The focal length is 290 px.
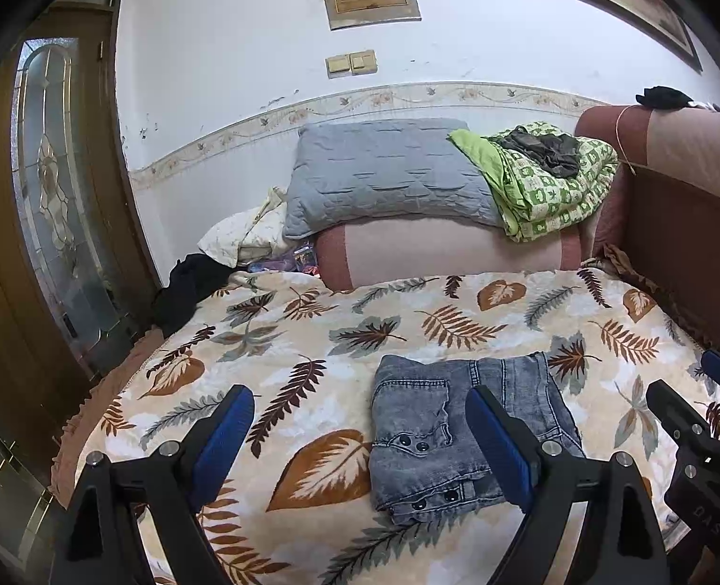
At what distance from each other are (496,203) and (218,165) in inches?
39.74

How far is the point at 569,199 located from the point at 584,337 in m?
0.37

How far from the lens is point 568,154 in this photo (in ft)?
1.91

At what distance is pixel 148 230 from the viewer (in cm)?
106.8

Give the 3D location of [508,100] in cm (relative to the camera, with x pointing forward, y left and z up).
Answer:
(77.9, -53.0, 70.3)

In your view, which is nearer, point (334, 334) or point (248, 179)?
point (334, 334)

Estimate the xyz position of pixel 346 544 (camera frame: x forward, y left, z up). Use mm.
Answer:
(217, 14, -260)

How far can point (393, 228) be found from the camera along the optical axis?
773mm

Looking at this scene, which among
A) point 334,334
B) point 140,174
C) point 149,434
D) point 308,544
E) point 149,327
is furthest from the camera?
point 140,174

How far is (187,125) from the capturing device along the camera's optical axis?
0.92m

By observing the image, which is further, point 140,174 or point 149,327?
point 140,174

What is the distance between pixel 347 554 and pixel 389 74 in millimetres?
1195

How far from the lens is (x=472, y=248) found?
736 millimetres

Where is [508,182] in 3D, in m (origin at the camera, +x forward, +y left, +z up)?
(0.613, -0.362, 0.276)

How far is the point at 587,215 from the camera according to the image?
621mm

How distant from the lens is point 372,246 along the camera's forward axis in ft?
2.57

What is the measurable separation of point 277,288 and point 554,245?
2.629ft

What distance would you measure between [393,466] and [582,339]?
439 millimetres

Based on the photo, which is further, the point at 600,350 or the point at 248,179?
the point at 248,179

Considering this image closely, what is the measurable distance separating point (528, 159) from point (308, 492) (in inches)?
34.11

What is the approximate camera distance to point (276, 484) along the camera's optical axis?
29.2 cm

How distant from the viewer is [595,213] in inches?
25.45

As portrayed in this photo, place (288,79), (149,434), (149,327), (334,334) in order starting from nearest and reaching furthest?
(149,434) < (334,334) < (149,327) < (288,79)
